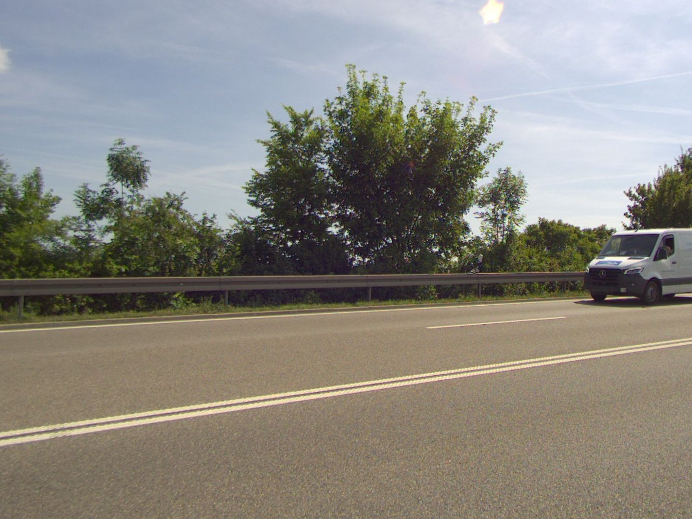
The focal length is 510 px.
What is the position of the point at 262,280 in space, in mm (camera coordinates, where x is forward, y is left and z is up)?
(12443, 2038, -486)

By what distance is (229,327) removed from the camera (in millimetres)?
9373

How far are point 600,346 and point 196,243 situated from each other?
10.6 metres

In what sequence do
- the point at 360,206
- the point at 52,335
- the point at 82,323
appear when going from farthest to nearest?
1. the point at 360,206
2. the point at 82,323
3. the point at 52,335

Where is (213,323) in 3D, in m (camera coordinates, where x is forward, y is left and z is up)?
(9.93, 2.56, -1.19)

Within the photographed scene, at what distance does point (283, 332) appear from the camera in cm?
867

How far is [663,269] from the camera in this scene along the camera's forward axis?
15.6m

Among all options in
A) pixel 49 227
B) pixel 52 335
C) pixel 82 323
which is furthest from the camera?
pixel 49 227

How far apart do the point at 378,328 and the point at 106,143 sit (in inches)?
366

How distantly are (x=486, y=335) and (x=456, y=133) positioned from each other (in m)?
10.0

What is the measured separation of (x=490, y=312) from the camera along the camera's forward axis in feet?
38.5

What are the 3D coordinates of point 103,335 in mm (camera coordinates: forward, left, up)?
(8529, 4002, -1199)

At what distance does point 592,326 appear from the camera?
384 inches

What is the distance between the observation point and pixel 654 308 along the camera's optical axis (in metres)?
12.8

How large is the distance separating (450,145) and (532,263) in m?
5.94

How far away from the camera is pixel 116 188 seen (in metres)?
13.6

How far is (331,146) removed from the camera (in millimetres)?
18743

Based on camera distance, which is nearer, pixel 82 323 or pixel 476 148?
pixel 82 323

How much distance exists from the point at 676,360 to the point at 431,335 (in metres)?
3.55

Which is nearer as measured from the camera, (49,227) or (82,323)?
(82,323)

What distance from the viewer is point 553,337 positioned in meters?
8.52

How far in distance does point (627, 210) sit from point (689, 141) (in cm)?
650

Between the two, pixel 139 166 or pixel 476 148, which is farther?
pixel 476 148
